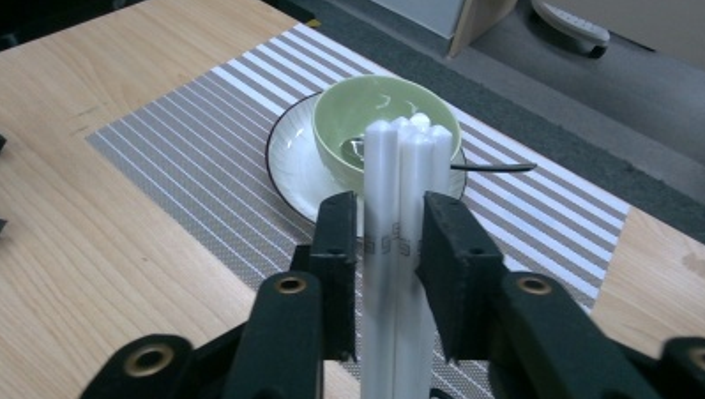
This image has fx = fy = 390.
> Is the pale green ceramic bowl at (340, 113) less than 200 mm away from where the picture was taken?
No
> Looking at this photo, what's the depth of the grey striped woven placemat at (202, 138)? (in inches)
14.9 in
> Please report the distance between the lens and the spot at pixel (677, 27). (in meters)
1.054 m
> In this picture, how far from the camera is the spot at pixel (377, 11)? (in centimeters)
163.4 cm
